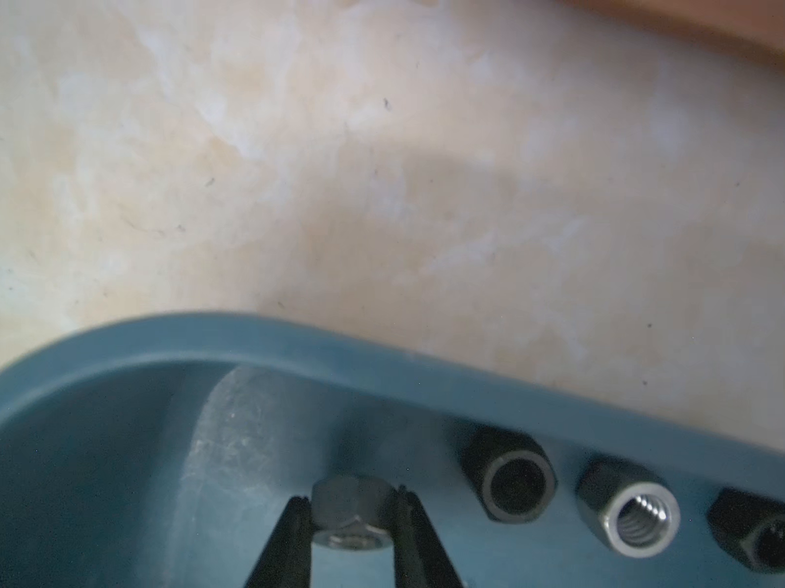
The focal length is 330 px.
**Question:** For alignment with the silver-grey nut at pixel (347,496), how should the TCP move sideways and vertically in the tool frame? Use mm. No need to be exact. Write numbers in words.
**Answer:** Two millimetres left; six millimetres up

